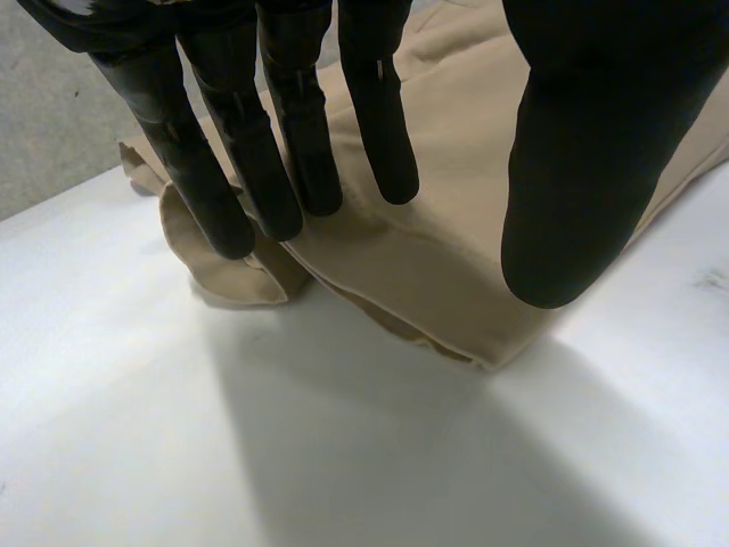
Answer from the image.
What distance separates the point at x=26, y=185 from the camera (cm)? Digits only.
58.7
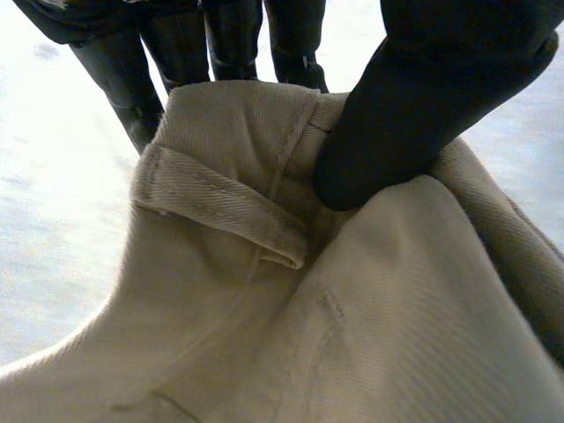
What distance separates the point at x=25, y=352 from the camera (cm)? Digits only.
50.0
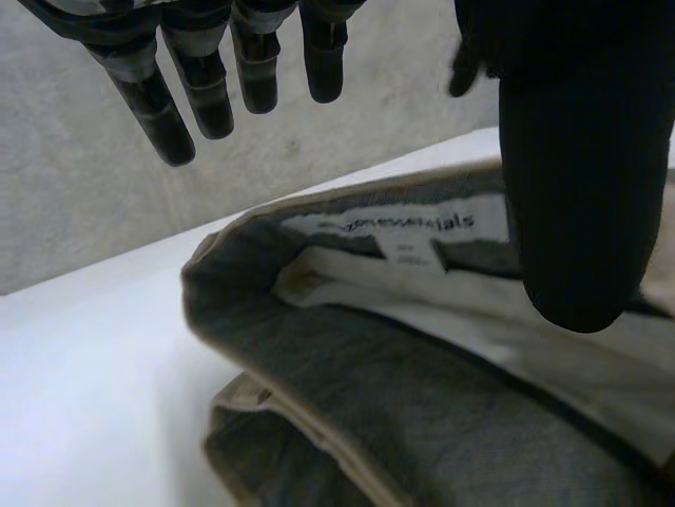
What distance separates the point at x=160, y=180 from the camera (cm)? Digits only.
58.6
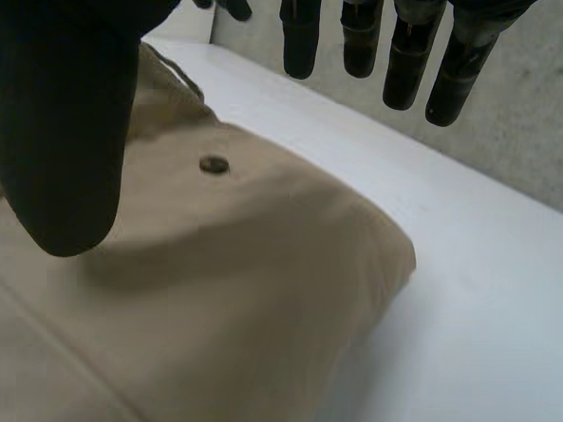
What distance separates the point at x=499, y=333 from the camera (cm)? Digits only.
27.3
